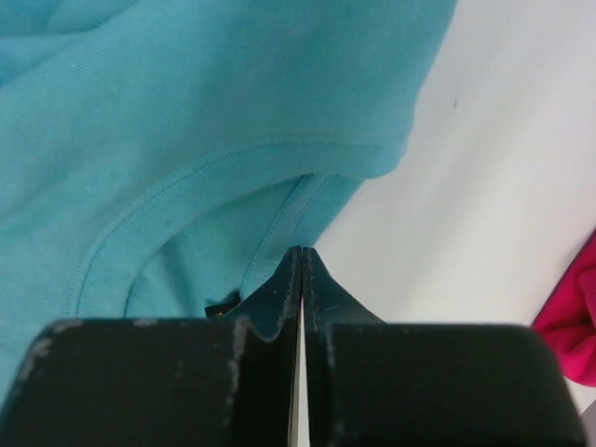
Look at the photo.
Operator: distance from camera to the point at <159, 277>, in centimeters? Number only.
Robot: 14.4
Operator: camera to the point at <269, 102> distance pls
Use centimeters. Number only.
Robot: 12.6
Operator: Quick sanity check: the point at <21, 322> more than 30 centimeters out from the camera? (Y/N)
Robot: N
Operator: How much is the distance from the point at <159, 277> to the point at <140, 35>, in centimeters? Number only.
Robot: 8.6
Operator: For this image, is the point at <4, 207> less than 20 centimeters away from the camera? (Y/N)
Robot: Y
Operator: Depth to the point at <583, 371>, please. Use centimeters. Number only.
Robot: 20.6
